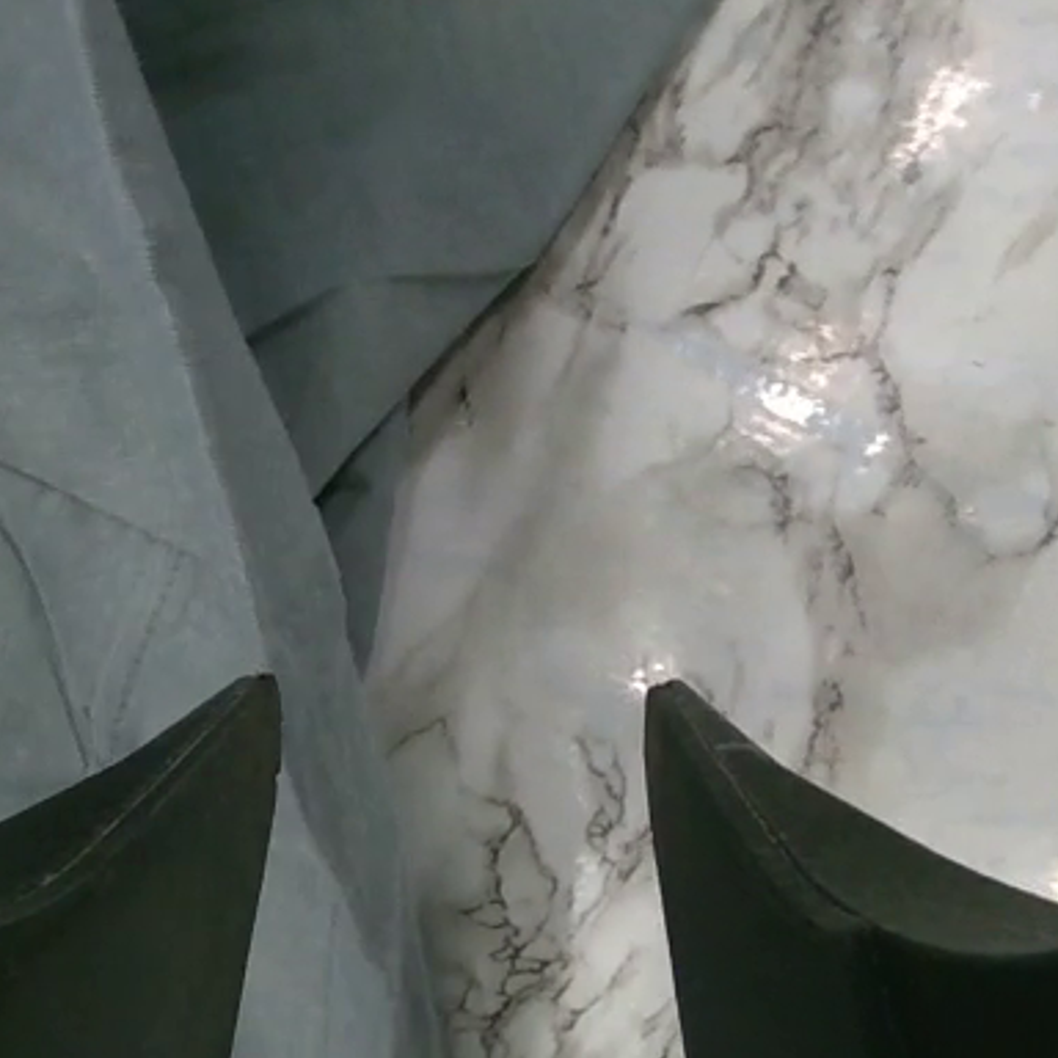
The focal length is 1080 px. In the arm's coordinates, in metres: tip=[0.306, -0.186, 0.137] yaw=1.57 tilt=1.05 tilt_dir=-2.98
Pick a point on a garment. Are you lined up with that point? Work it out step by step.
Garment: pixel (97, 513)
Going straight down, the gripper lands at: (614, 716)
Offset right in the picture ≈ -0.086 m
Offset up in the picture ≈ 0.039 m
Picture right, in the arm's axes = (cos(yaw), sin(yaw)) = (cos(1.57), sin(1.57)) = (0.001, 1.000)
Picture up, in the arm's axes = (-sin(yaw), cos(yaw)) = (-1.000, 0.001)
Move = offset right · picture right + offset up · picture up = -0.086 · (0.001, 1.000) + 0.039 · (-1.000, 0.001) = (-0.039, -0.086) m
New position = tip + move = (0.306, -0.186) + (-0.039, -0.086) = (0.267, -0.272) m
Distance to move = √((-0.039)² + (-0.086)²) = 0.094 m
Lined up (within 0.02 m)? 0.094 ≥ 0.02, so no
